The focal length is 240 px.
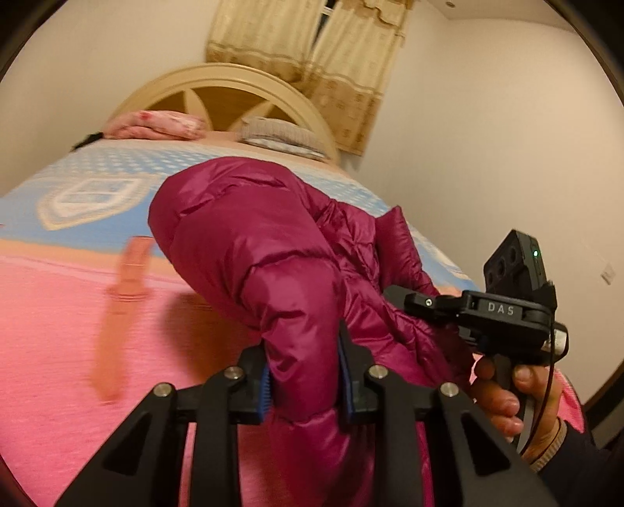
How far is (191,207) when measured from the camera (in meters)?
0.120

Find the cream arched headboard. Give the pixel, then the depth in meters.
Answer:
[218, 82], 1.229 meters

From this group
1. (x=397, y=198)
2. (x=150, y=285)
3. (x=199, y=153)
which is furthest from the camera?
(x=397, y=198)

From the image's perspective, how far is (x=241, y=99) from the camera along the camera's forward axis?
4.459ft

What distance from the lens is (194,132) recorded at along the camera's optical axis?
1041 mm

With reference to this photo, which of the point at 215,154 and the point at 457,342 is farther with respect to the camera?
the point at 215,154

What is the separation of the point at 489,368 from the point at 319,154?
1.575 m

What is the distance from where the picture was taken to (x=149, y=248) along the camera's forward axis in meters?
0.346

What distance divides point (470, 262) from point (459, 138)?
0.923 metres

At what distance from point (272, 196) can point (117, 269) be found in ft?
1.038

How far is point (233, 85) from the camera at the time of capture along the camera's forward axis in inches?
50.35

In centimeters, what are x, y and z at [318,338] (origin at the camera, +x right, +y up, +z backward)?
(0.5, -2.9, -8.9)

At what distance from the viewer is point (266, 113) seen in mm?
1473

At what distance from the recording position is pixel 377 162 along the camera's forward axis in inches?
78.08

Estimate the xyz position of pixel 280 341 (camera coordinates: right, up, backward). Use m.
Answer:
(-0.009, -0.029, -0.085)

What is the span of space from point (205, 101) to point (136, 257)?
1.560 m

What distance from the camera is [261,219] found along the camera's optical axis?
0.110 meters

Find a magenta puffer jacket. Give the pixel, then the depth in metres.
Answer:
(273, 249), 0.100 metres

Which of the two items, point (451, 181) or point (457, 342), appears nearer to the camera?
point (457, 342)
